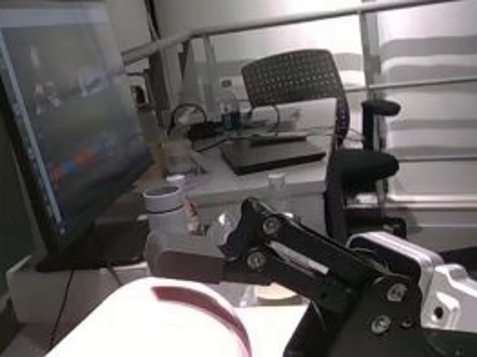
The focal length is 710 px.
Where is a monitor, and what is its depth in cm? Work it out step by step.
Location: (64, 122)
Edges: (34, 1), (102, 213)
Span in the image = sqrt((102 - 34)^2 + (213 - 1)^2) = 223 px
Actual span ≈ 36.5 cm
Distance from the camera = focal length * actual span / span in the image = 710 * 36.5 / 223 = 116.2 cm
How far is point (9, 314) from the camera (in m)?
1.35
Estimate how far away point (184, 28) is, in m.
3.68
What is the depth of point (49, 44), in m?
1.17
